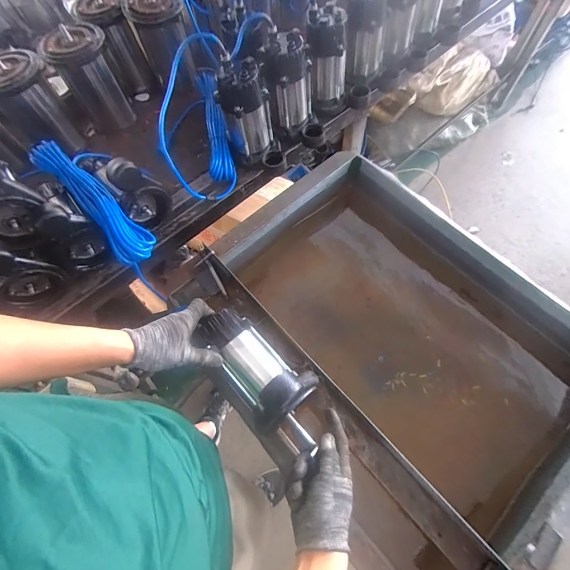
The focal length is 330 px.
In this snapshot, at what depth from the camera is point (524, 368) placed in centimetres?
69.9

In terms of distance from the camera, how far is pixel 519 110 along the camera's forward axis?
174.8cm

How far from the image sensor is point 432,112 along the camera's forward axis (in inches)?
63.20

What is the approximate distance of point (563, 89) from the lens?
175.9 cm

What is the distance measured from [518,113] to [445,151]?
449mm

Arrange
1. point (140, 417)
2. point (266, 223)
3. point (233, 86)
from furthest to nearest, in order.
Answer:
1. point (266, 223)
2. point (233, 86)
3. point (140, 417)

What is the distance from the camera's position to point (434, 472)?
2.279 ft

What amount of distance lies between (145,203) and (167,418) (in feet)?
1.453

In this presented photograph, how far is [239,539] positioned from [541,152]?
204.5 centimetres

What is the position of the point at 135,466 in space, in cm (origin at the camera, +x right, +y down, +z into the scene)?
(-13.7, 16.6, 30.2)

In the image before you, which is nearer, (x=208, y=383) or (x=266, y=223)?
(x=266, y=223)

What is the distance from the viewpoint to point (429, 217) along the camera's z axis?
2.435ft

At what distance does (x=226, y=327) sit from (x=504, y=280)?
0.577 meters

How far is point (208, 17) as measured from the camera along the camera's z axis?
2.662 feet

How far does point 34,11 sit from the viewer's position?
3.216ft

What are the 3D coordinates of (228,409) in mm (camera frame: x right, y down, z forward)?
(-217, 484, 1279)

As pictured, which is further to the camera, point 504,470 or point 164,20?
point 164,20

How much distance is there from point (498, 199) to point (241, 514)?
5.539ft

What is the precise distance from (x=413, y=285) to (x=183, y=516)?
2.196ft

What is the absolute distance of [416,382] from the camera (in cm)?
75.8

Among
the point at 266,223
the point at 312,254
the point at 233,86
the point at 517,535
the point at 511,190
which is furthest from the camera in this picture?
the point at 511,190

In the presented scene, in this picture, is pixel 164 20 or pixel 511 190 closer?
pixel 164 20

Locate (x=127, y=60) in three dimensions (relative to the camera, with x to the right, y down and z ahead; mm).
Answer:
(-416, -593, 871)
